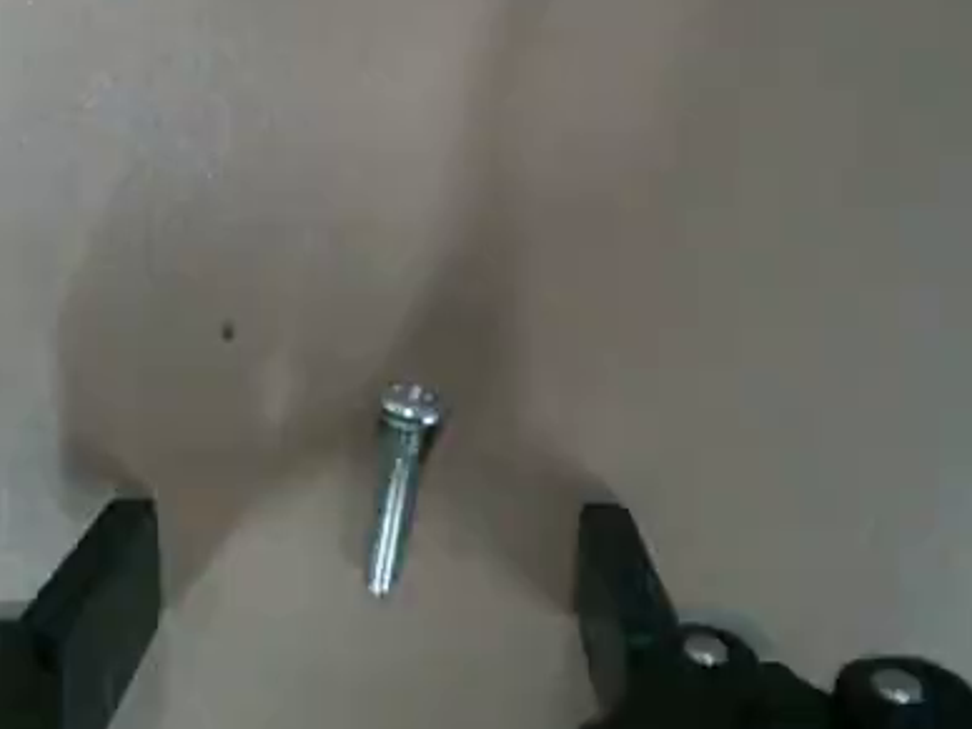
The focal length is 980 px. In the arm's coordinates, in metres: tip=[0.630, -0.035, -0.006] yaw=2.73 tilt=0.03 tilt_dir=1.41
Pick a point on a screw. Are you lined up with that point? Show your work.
Screw: at (399, 489)
Going straight down, the gripper lands at: (371, 536)
Offset right in the image: about 0.005 m
Offset up in the image: about 0.010 m
Image right, in the arm's axes = (cos(yaw), sin(yaw)) = (cos(2.73), sin(2.73)) = (-0.916, 0.400)
Image up, in the arm's axes = (-sin(yaw), cos(yaw)) = (-0.400, -0.916)
Move = offset right * image right + offset up * image up = 0.005 * (-0.916, 0.400) + 0.010 * (-0.400, -0.916) = (-0.009, -0.007) m
New position = tip + move = (0.630, -0.035) + (-0.009, -0.007) = (0.621, -0.042) m
Length of the move = sqrt((-0.009)^2 + (-0.007)^2) = 0.011 m
Lined up (within 0.02 m)? 0.011 < 0.02, so yes
